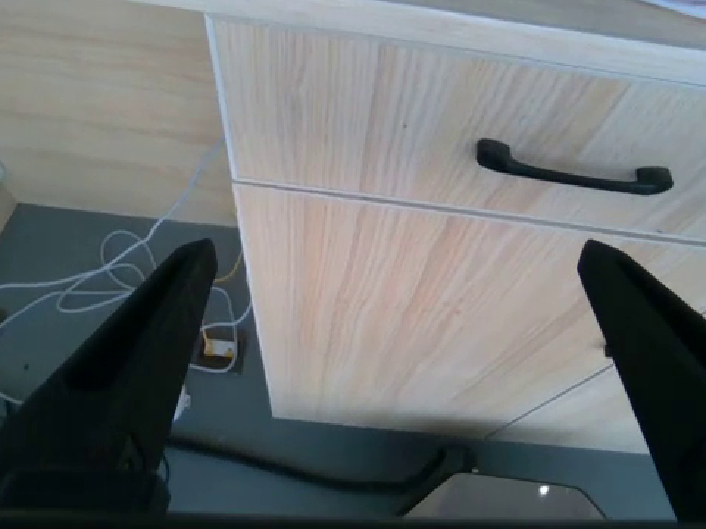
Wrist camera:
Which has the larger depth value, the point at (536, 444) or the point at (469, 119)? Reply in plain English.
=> Between the point at (536, 444) and the point at (469, 119), the greater distance from the camera belongs to the point at (536, 444).
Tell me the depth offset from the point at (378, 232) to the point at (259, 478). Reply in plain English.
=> With the point at (378, 232) set to zero depth, the point at (259, 478) sits at 52.1 centimetres.
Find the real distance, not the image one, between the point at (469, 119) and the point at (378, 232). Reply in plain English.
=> The real-world distance between the point at (469, 119) and the point at (378, 232) is approximately 12.5 centimetres.
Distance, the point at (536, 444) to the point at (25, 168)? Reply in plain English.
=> As the crow flies, the point at (536, 444) to the point at (25, 168) is 118.9 centimetres.
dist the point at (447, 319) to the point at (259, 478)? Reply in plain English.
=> Taking depth into account, the point at (447, 319) and the point at (259, 478) are 58.6 centimetres apart.
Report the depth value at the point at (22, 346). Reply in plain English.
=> The range from the camera to the point at (22, 346) is 96.3 centimetres.
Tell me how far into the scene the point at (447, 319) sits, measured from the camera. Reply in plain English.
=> The estimated depth of the point at (447, 319) from the camera is 50.3 centimetres.
